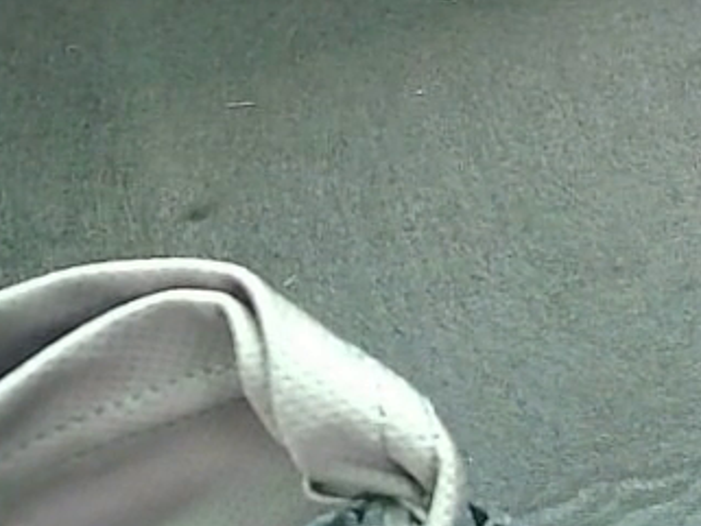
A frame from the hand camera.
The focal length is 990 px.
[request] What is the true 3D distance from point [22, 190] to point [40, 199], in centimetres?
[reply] 0.5cm
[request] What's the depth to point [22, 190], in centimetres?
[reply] 27.4cm
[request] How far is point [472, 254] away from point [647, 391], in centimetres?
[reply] 5.9cm
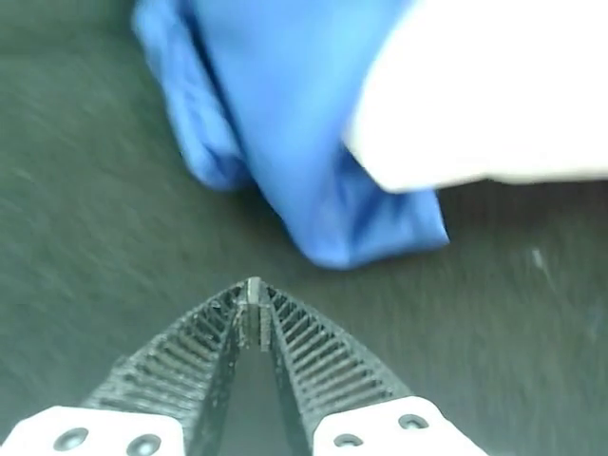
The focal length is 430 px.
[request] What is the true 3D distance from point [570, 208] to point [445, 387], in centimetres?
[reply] 9.9cm
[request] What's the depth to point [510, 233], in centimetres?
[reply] 19.4cm
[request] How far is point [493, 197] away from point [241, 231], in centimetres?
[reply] 11.5cm
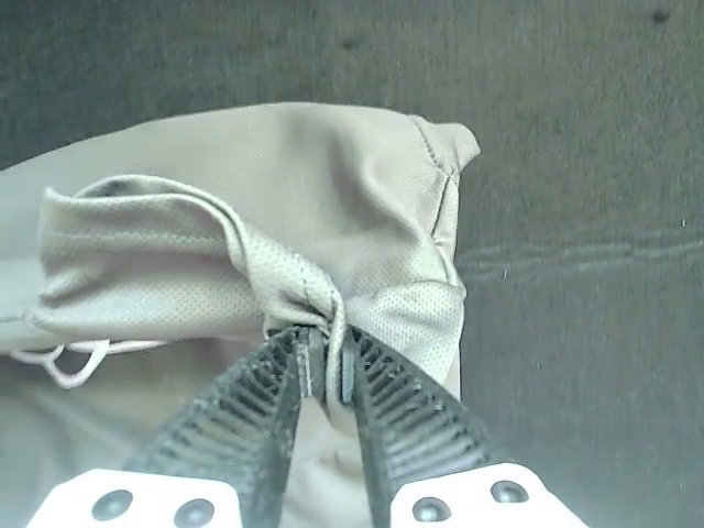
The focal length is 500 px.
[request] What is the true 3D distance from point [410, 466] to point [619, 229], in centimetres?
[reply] 21.5cm
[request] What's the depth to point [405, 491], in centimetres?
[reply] 7.7cm
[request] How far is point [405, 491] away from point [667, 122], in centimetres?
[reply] 24.8cm
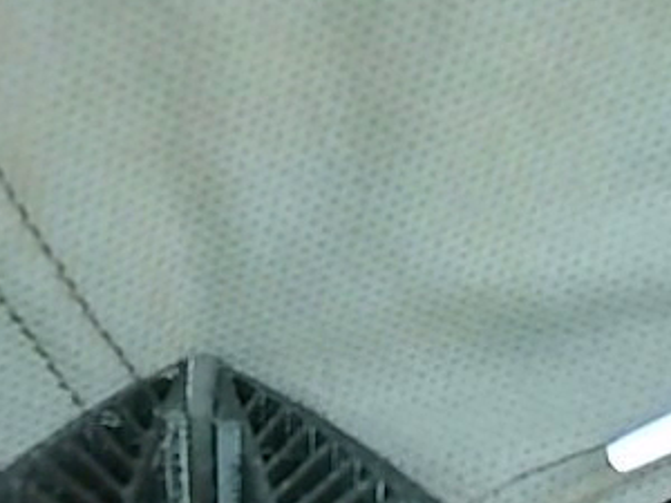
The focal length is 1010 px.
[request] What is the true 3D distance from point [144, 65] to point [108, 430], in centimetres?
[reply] 4.9cm
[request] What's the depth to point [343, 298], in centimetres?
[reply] 14.3cm
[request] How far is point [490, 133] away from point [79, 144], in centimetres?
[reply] 5.7cm
